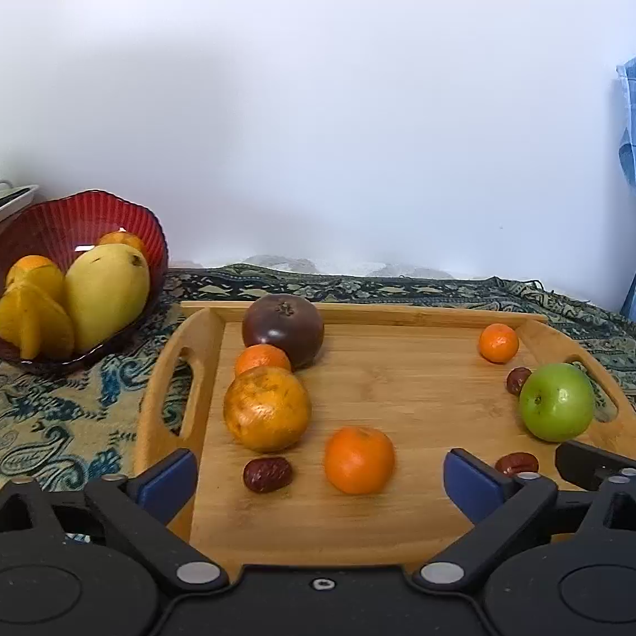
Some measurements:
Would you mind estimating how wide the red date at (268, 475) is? Approx. 21 mm.
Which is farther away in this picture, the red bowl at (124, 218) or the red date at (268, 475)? The red bowl.
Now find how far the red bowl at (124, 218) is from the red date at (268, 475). Approx. 330 mm.
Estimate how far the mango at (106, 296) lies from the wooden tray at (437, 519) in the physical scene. Approx. 297 mm.
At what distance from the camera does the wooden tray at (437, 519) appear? Approx. 227 mm.
